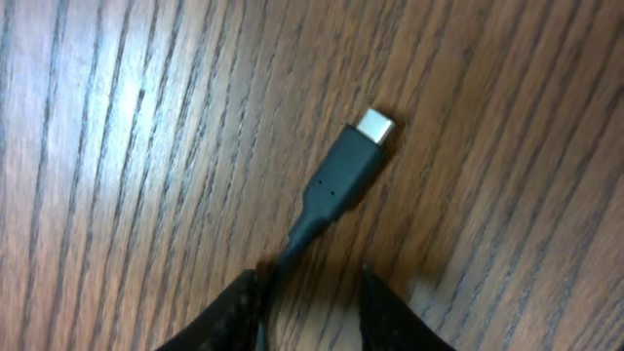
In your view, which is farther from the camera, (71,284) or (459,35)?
(71,284)

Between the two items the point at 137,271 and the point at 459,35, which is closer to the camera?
the point at 459,35

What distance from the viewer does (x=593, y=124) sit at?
0.263 feet

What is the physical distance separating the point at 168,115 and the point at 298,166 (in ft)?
0.124

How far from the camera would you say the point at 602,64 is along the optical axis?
7.7 centimetres

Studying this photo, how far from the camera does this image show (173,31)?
0.262ft

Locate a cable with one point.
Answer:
(336, 185)

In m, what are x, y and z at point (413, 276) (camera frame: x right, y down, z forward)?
(0.030, 0.030, 0.094)

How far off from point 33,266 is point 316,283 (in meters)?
0.091

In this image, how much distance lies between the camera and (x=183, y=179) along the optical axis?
0.296ft

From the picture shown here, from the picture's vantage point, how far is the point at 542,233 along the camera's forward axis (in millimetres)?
89

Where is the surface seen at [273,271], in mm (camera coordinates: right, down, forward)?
(-12, 29, 96)

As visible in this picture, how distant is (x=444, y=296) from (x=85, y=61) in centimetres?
12.1

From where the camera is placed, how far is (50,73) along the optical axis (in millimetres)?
84

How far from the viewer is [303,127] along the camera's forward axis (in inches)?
3.32

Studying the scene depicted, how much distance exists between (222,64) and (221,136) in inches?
0.74

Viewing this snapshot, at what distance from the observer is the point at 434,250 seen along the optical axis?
0.092 m
